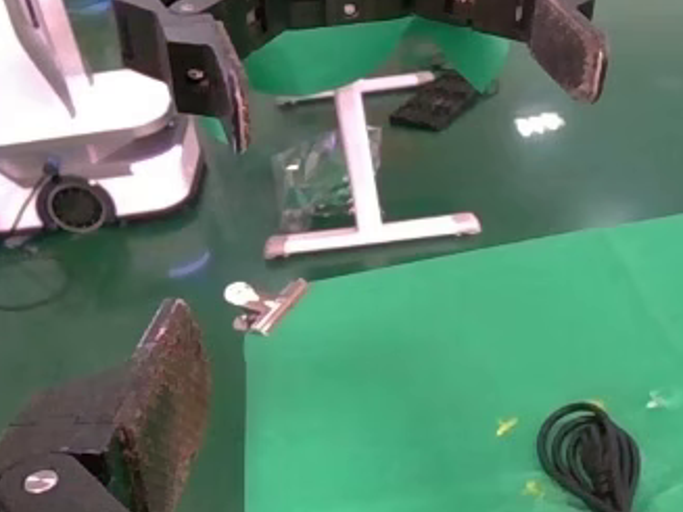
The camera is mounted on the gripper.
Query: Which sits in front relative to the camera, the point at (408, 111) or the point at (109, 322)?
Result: The point at (109, 322)
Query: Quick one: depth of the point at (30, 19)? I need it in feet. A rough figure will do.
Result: ~8 feet
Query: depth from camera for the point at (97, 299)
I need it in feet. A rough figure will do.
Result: ~7 feet
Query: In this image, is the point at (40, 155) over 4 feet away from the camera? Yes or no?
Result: Yes
